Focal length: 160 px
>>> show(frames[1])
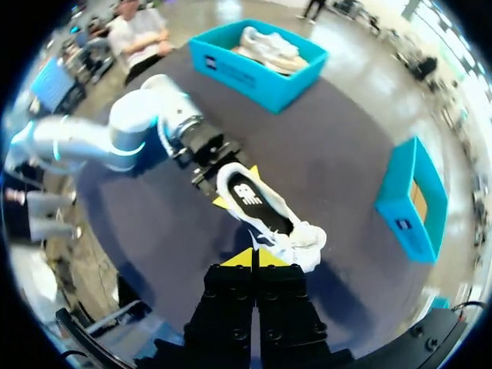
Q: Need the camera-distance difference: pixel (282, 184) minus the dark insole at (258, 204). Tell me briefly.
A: Around 5 cm, I think.
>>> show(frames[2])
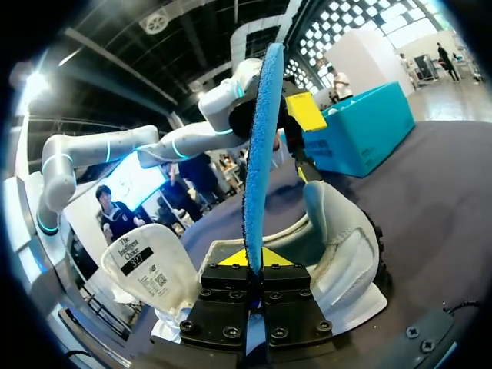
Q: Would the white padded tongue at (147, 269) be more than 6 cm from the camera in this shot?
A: yes
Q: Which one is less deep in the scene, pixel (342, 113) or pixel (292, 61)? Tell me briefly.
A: Pixel (342, 113), I think.
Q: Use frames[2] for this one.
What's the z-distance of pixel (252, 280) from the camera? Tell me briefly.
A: Around 9 cm.
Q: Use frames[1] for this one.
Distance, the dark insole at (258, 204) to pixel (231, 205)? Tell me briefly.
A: Close to 6 cm.
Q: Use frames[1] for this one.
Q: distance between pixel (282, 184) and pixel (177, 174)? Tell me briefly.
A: 26 cm or so.
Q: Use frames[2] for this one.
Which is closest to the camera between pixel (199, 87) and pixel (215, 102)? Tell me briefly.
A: Pixel (215, 102) sits closer.
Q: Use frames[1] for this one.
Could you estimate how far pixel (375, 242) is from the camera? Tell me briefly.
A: Roughly 36 cm.
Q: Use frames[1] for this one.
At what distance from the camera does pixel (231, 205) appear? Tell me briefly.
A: The depth is 31 cm.
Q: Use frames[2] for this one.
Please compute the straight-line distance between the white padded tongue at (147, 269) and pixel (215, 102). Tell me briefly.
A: approx 34 cm
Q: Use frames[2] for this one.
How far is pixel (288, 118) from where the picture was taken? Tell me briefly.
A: 22 cm or so.
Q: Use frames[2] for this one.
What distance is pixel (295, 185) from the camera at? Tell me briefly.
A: It's roughly 46 cm from the lens.
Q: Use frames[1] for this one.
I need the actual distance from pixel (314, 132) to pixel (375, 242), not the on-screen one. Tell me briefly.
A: 39 cm or so.
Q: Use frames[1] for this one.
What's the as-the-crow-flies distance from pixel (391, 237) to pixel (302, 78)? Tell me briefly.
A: I'd say 58 cm.
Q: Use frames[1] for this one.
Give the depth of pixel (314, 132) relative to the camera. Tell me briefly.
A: Maybe 43 cm.
